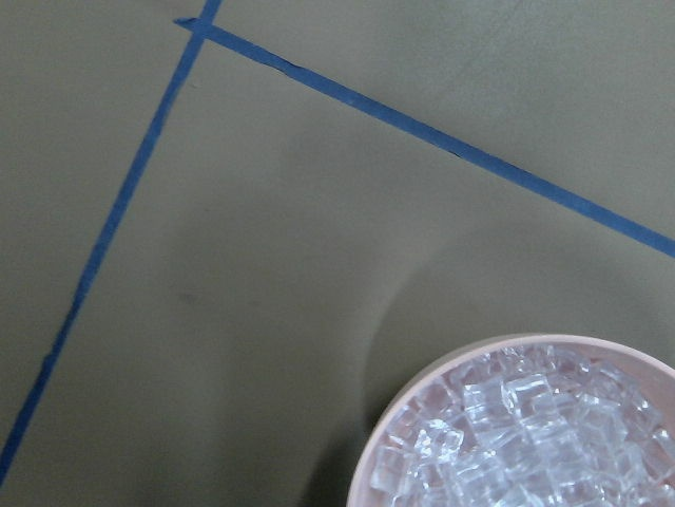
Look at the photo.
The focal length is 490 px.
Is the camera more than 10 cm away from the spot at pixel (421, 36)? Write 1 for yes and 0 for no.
1

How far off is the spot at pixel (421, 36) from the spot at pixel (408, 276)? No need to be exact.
Taking depth into account, the spot at pixel (408, 276) and the spot at pixel (421, 36) are 16 cm apart.

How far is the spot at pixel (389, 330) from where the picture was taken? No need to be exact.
The camera sees the spot at pixel (389, 330) at a depth of 34 cm.

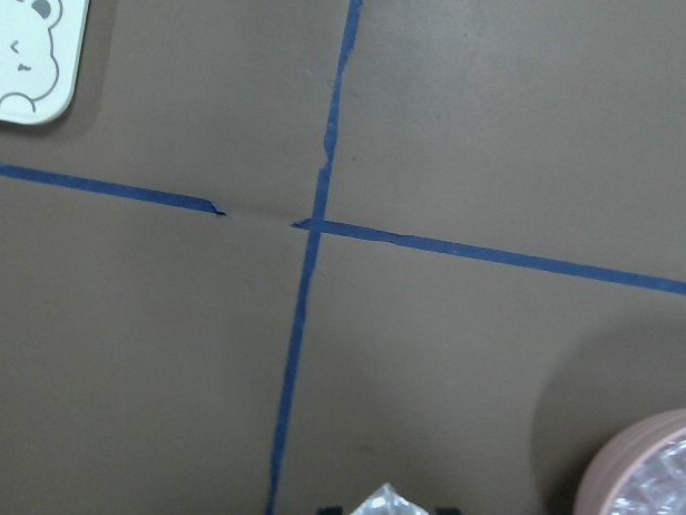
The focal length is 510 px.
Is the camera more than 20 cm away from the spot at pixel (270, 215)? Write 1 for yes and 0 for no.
1

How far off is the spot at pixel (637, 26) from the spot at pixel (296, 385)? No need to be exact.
Taking depth into account, the spot at pixel (296, 385) and the spot at pixel (637, 26) are 39 cm apart.

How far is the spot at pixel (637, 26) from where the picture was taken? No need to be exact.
The camera sees the spot at pixel (637, 26) at a depth of 40 cm.

